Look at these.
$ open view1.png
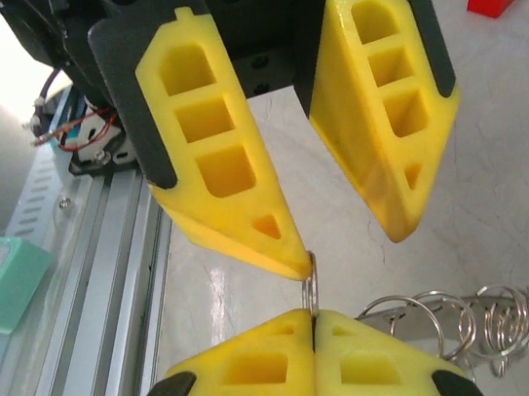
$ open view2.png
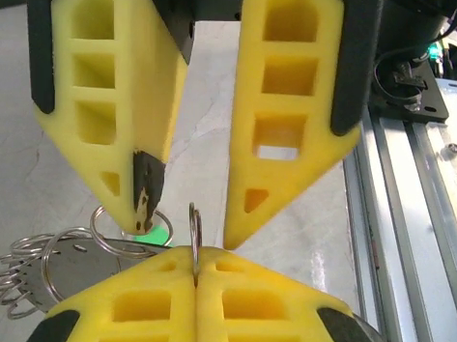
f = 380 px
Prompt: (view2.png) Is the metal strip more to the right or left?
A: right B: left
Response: A

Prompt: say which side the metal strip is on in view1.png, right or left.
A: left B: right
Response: A

